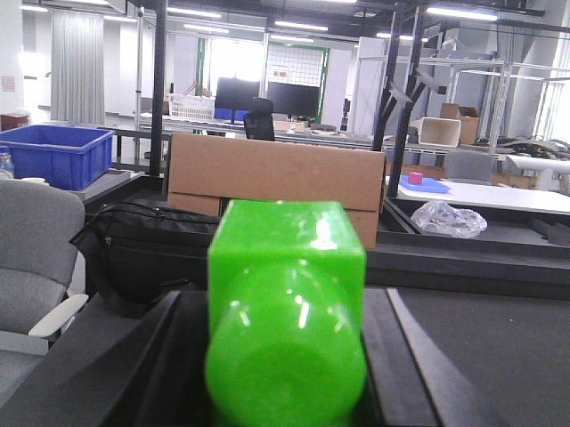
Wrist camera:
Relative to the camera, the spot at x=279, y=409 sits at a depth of 2.8 inches.
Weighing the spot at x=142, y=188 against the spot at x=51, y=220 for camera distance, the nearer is the spot at x=51, y=220.
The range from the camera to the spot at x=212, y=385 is 3.0 inches.
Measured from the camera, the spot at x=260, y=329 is 2.9 inches away.
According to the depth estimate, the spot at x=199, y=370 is 3.3 inches from the camera.
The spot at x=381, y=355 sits 3.1 inches from the camera.
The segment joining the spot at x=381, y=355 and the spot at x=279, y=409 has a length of 0.8 inches.
